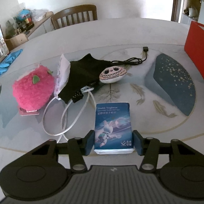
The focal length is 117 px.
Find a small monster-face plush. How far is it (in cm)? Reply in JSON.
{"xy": [113, 73], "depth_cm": 20.5}
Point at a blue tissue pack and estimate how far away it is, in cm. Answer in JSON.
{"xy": [113, 125], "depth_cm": 14.0}
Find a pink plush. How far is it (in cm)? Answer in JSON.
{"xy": [33, 91], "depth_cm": 16.3}
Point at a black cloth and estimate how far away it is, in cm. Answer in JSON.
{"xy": [84, 73], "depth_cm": 21.4}
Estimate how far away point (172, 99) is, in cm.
20.5
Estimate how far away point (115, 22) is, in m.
0.431
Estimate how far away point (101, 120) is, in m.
0.145
